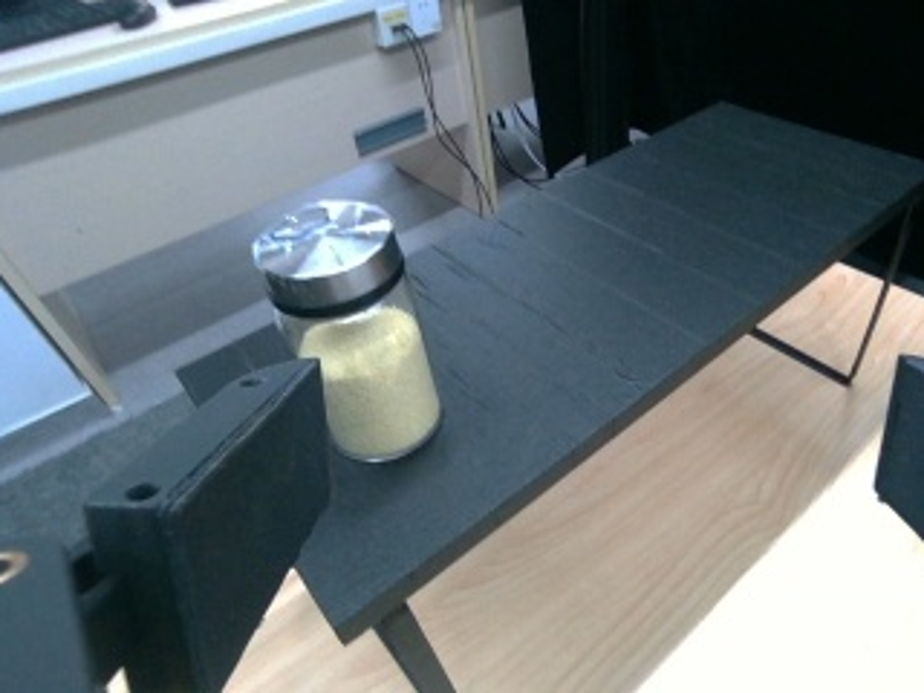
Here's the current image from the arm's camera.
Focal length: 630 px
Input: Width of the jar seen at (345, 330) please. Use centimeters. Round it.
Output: 4 centimeters
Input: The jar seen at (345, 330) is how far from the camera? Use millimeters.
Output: 214 millimeters
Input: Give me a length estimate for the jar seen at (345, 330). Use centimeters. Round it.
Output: 10 centimeters
